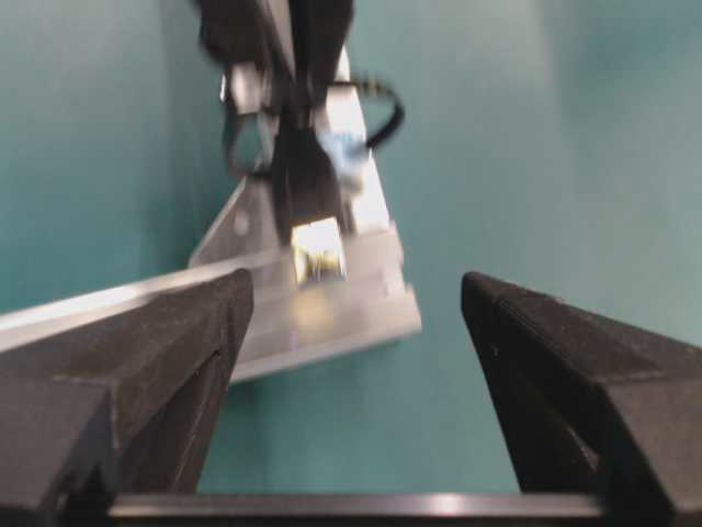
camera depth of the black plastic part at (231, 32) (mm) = 149
